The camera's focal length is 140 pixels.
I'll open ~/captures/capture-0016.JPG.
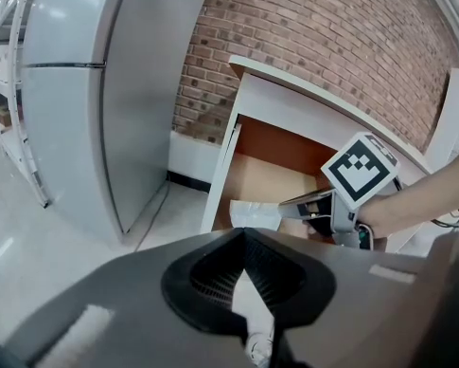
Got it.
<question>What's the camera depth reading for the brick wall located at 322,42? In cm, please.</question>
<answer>45.1 centimeters</answer>
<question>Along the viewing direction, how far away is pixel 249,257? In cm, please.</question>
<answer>10.5 centimeters</answer>
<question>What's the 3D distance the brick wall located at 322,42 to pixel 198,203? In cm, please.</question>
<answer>123.2 centimeters</answer>
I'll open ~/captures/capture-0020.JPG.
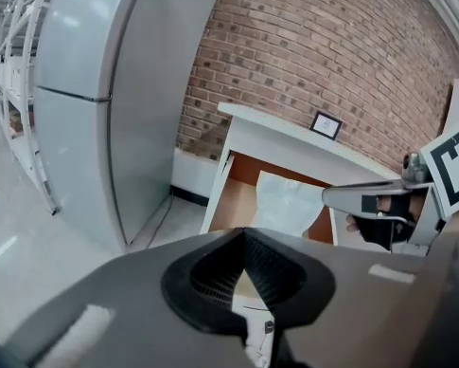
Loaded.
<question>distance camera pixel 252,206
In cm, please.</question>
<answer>40.3 centimeters</answer>
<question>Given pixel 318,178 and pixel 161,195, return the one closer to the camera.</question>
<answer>Pixel 318,178</answer>
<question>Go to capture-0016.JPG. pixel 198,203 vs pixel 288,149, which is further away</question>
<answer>Pixel 198,203</answer>
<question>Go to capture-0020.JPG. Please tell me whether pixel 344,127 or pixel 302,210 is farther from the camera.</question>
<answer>Pixel 344,127</answer>
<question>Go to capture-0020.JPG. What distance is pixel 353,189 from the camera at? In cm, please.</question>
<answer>13.1 centimeters</answer>
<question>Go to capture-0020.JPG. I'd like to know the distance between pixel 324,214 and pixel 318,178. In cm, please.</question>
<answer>11.2 centimeters</answer>
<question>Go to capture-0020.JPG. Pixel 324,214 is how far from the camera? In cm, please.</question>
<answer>33.7 centimeters</answer>
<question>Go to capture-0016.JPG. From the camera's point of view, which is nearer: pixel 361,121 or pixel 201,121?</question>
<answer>Pixel 361,121</answer>
